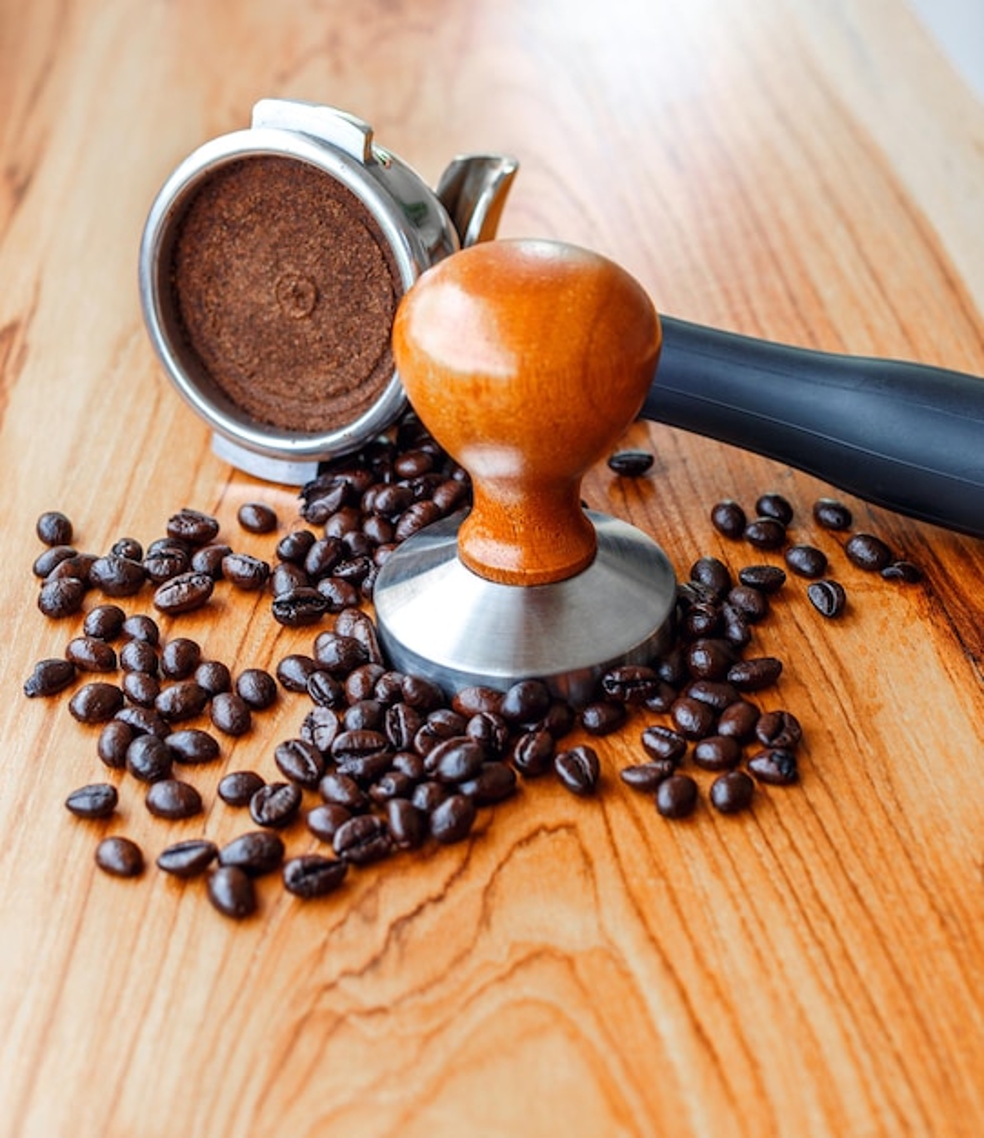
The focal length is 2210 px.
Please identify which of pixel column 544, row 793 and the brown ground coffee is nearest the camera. Pixel column 544, row 793
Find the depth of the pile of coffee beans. 405 millimetres
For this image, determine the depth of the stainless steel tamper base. 413 millimetres
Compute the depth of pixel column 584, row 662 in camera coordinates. 408 millimetres
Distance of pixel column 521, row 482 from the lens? 405 millimetres
